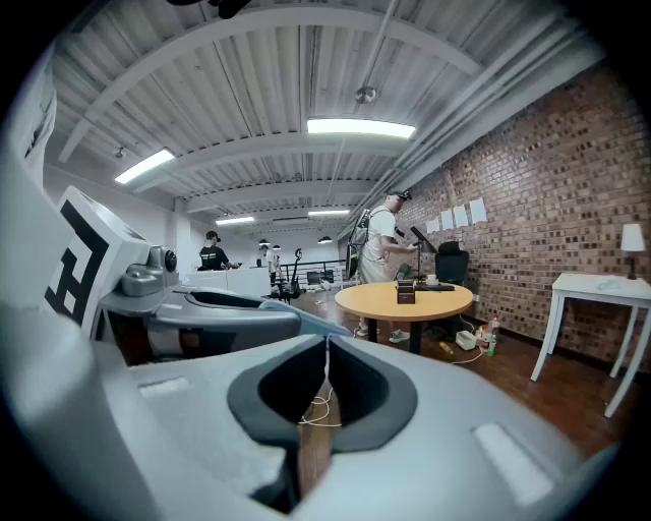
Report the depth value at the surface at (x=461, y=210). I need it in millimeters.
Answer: 1701 millimeters.
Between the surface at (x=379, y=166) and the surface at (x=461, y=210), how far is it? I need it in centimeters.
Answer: Somewhere around 202.4 centimeters.
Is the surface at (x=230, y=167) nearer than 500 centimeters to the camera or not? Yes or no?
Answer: yes
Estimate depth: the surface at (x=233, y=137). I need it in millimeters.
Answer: I'd say 1788 millimeters.
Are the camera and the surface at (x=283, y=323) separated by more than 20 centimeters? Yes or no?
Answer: no
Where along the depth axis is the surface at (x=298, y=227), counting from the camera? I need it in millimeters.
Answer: 4821 millimeters from the camera.
